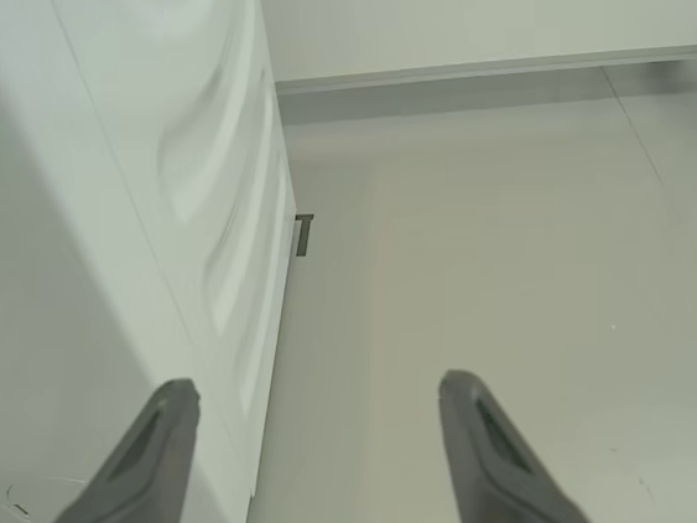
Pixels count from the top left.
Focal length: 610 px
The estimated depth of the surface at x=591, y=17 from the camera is 0.783 m.
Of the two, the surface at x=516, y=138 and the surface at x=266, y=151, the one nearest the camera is the surface at x=266, y=151.
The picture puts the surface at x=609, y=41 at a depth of 0.806 m.
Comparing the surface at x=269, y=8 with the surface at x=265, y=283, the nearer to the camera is the surface at x=265, y=283.
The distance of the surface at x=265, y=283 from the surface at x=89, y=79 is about 0.329 m.
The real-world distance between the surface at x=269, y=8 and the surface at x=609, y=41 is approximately 0.436 m.
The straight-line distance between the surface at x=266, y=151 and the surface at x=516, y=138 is 0.396 m.
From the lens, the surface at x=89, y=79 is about 0.256 m away.
